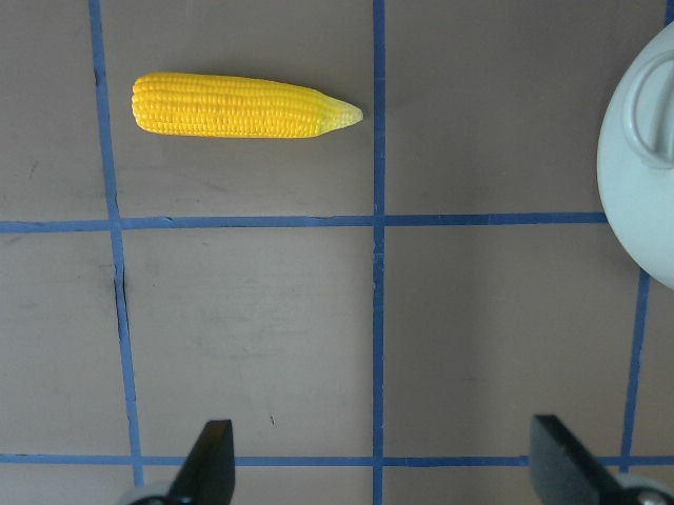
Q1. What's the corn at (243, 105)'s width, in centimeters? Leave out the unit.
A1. 4.6

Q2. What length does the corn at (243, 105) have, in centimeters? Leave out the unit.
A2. 18.1

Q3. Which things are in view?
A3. An ear of corn, a rounded white object with a raised ring, blue grid lines on a flat surface, and two dark gripper fingers.

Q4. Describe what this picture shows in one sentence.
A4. A gripper's two dark fingers are seen over a grey-brown surface marked with a grid of blue lines, with a yellow ear of corn at the upper left and a rounded white object at the right edge.

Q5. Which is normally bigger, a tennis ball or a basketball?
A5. A basketball is normally bigger.

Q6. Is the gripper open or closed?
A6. The gripper is open.

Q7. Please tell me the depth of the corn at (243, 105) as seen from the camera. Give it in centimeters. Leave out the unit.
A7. 37.6

